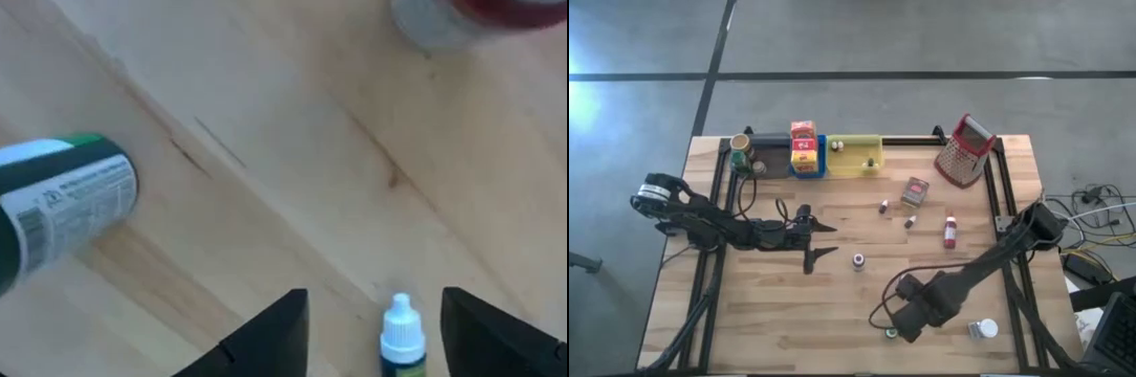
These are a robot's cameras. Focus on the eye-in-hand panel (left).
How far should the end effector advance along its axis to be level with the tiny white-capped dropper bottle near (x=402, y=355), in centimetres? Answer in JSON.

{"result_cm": 4.9}

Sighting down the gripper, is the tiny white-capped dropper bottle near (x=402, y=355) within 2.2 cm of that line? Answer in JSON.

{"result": false}

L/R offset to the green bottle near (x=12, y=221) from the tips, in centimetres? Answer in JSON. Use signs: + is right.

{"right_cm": -8.6}

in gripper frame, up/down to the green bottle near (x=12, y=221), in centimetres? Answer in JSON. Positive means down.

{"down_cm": -2.5}

